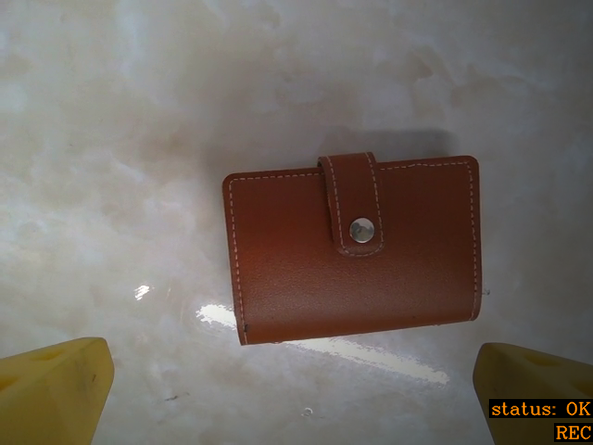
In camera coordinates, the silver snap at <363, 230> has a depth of 14.2 cm.
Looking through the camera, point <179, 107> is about 15.6 cm away.
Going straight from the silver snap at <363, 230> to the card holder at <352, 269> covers 1.7 cm.
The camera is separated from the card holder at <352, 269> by 14.7 cm.
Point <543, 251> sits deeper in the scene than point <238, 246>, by 3.1 cm.
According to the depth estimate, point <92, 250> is 16.5 cm from the camera.
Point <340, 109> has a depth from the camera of 15.9 cm.
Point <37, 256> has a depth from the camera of 16.4 cm.
